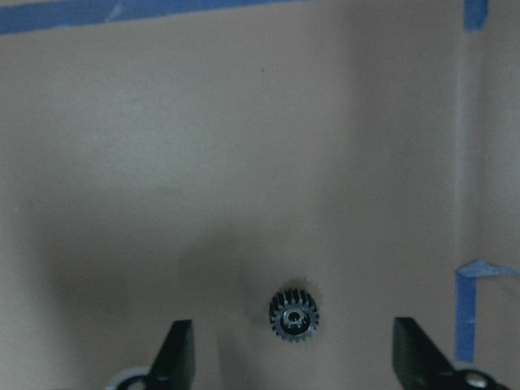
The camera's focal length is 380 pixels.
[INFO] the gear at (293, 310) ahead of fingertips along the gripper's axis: 0.8 centimeters.
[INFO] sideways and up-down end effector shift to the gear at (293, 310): 0.1 centimeters right / 0.6 centimeters up.
